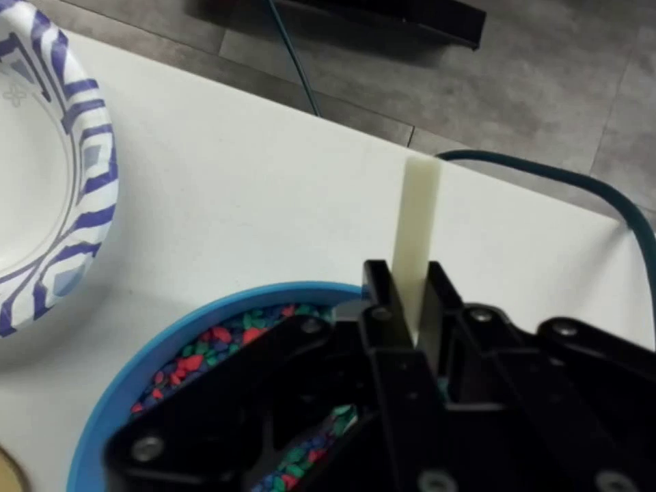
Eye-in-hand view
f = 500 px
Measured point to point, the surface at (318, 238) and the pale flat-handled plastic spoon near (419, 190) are 11.7 cm apart.
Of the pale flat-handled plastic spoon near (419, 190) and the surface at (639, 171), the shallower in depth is the pale flat-handled plastic spoon near (419, 190).
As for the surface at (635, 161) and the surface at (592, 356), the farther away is the surface at (635, 161).
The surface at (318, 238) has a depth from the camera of 25.3 cm.
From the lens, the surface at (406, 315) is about 15.9 cm away.
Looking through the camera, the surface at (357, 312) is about 13.9 cm away.
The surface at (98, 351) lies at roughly 23.6 cm from the camera.
